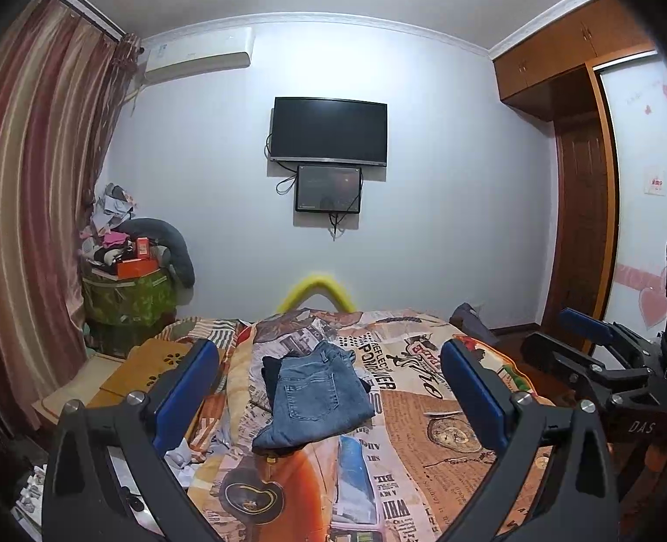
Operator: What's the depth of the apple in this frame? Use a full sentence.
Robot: I'd need a view that shows the apple, and this one doesn't.
Operator: what depth is point (291,104) at
Use a full sentence.
Robot: Point (291,104) is at a depth of 1.44 m.
Operator: Give a pixel on the bed cover, and its distance along the optical axis in metres.
Robot: (437,420), 0.50 m
